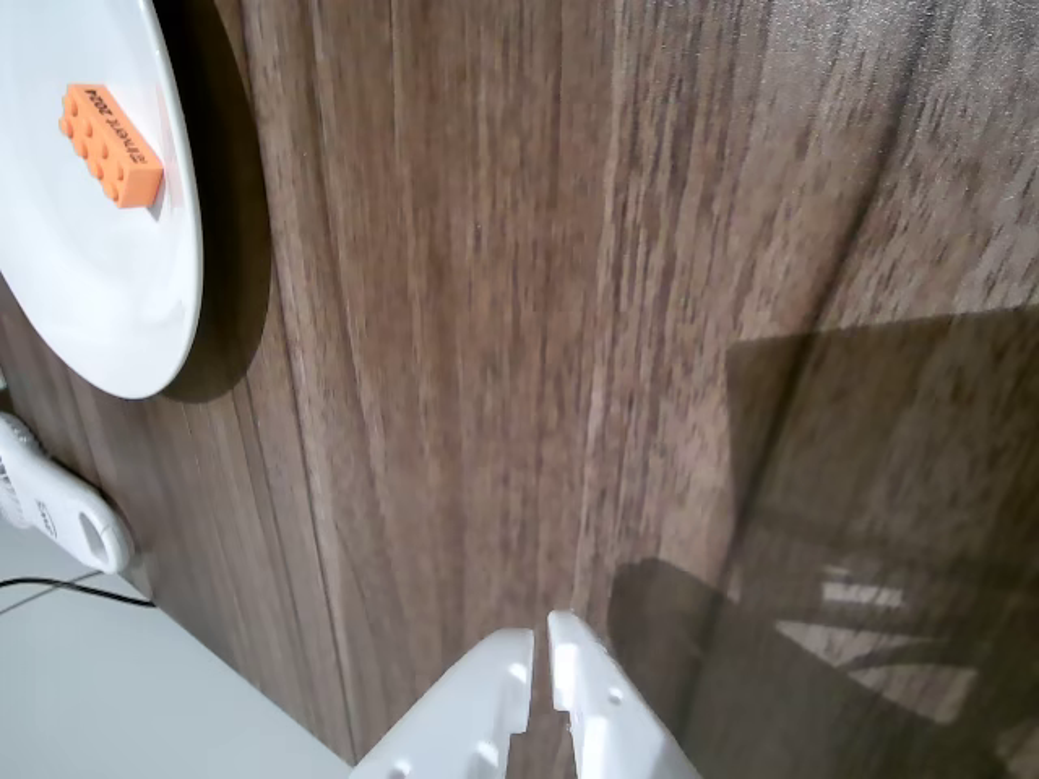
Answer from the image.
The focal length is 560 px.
The block less wide than 36 millimetres? Reply YES or NO.
YES.
